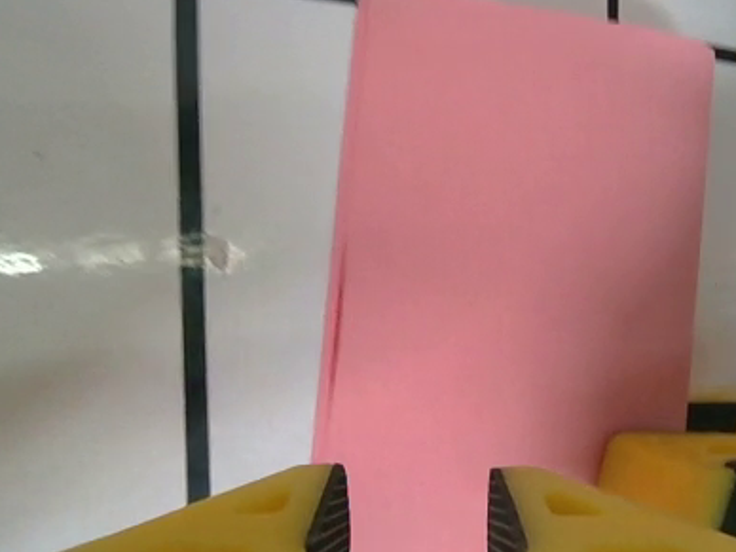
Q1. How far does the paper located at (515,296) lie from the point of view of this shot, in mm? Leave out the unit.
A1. 156

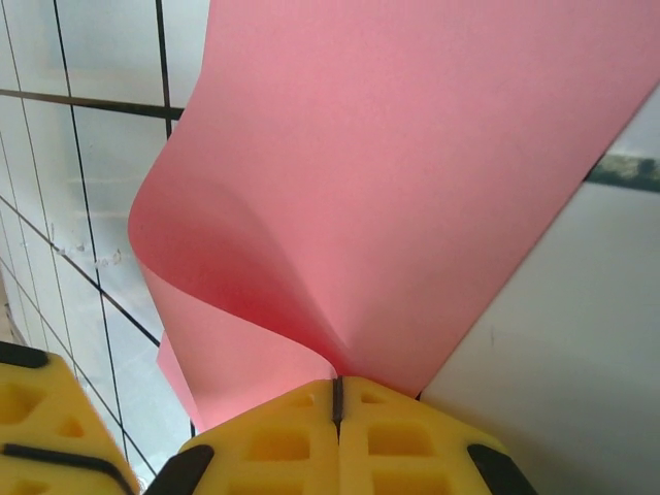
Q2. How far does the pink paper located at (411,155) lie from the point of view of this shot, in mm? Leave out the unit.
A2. 73

